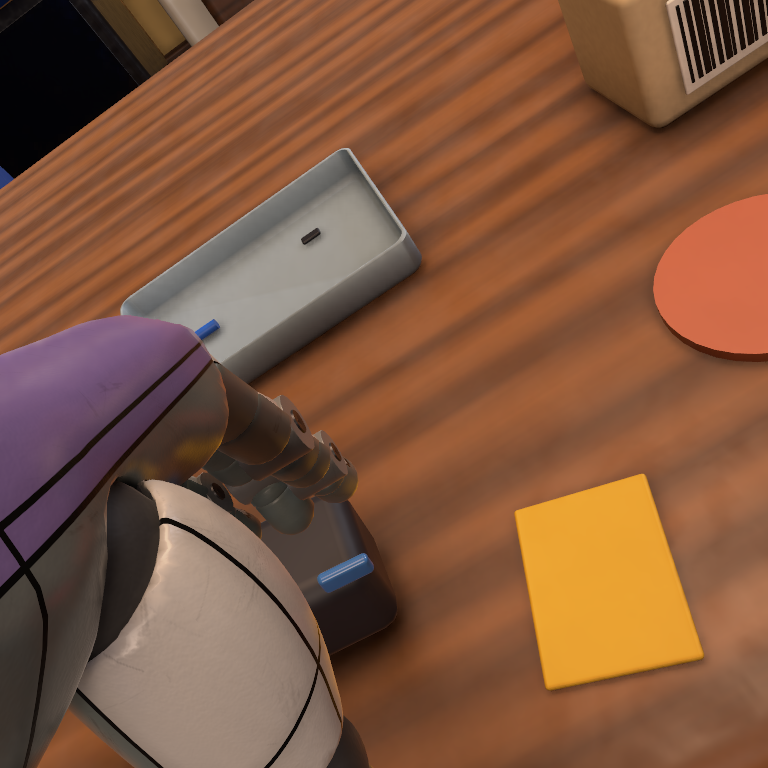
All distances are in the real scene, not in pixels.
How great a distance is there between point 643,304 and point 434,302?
127 mm

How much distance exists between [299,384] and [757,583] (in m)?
0.282

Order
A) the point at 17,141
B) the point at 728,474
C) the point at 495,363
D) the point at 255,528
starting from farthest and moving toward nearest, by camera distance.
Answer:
1. the point at 17,141
2. the point at 495,363
3. the point at 728,474
4. the point at 255,528

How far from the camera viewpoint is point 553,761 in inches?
10.62

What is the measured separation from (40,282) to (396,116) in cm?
41.5

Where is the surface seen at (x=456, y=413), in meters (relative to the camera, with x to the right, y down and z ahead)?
(0.038, 0.016, 0.390)

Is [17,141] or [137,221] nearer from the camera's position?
[137,221]

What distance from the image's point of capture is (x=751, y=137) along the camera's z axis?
15.91 inches

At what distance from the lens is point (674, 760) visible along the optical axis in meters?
0.253

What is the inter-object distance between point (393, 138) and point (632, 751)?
471mm

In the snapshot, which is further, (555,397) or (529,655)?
(555,397)

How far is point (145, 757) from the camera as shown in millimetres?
88

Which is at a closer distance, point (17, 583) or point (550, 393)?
point (17, 583)

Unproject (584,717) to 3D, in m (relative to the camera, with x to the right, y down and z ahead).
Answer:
(0.074, 0.124, 0.274)

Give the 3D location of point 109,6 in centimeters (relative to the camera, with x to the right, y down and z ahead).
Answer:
(-100.4, -138.1, 269.5)

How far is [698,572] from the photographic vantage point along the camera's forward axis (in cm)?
28.4

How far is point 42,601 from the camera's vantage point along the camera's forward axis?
66 mm

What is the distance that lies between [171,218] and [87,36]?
2170 mm

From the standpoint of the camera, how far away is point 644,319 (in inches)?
14.44

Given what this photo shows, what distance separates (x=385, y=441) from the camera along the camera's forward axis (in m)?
0.402

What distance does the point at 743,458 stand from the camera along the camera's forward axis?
0.990 ft

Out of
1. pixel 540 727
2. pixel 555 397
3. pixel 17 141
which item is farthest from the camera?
pixel 17 141

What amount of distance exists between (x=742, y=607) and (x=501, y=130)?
0.368m
